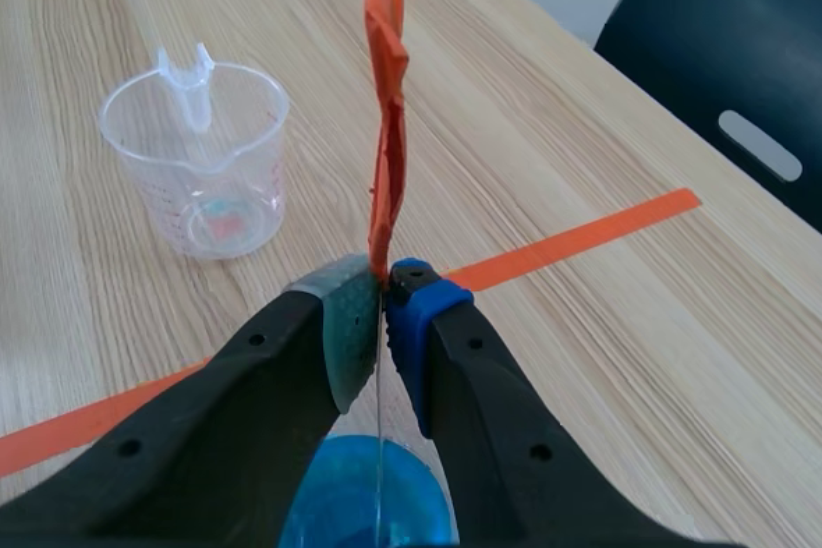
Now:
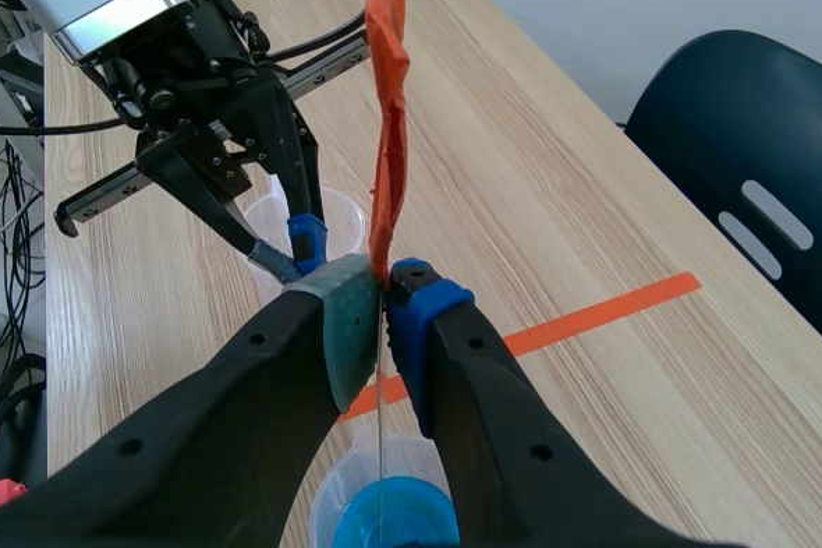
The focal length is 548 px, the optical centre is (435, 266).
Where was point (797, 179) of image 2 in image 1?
[783, 102]
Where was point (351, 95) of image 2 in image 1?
[277, 9]
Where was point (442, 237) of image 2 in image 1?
hidden
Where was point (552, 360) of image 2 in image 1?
[539, 288]
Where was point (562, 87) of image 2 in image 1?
[521, 8]
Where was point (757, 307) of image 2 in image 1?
[768, 224]
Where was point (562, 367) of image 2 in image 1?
[552, 295]
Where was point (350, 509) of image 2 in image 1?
hidden
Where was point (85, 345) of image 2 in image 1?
out of view
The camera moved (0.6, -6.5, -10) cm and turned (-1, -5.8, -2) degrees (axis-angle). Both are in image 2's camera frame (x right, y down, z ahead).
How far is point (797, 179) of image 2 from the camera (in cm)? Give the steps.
Match in image 1: (783, 102)
Lens distortion: small
Without the rotation = (783, 102) rotated by (1, 5.8, 2) degrees = (875, 93)
Disparity in y = 93 - 179 = -86 px
Pixels from centre = 93 - 266 = -173 px
Depth = (focal length · move down - pixels from centre · move ahead) / disparity = (548 · (-6.5) - (-173) · (-10)) / (-86) = (-3562 - 1730) / (-86) = -5292 / (-86) = 61.5 cm
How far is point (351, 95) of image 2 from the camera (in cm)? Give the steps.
Match in image 1: (277, 9)
Lens distortion: small
Without the rotation = (277, 9) rotated by (1, 5.8, 2) degrees = (344, -1)
Disparity in y = -1 - 95 = -96 px
Pixels from centre = -1 - 266 = -267 px
Depth = (focal length · move down - pixels from centre · move ahead) / disparity = (548 · (-6.5) - (-267) · (-10)) / (-96) = (-3562 - 2670) / (-96) = -6232 / (-96) = 64.9 cm
